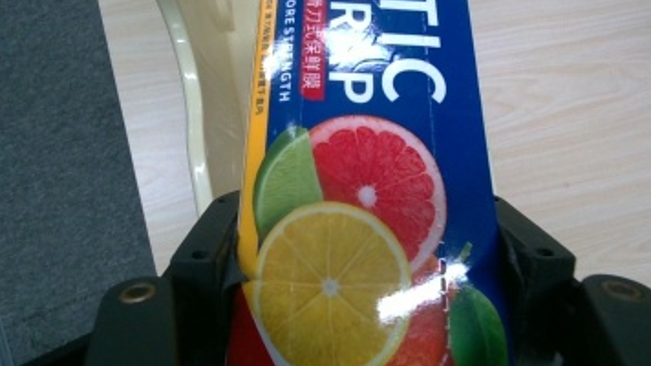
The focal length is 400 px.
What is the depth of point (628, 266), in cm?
39.4
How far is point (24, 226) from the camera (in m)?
0.965
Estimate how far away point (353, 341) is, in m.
0.074
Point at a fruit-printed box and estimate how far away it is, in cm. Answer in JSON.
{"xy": [368, 321], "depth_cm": 7.6}
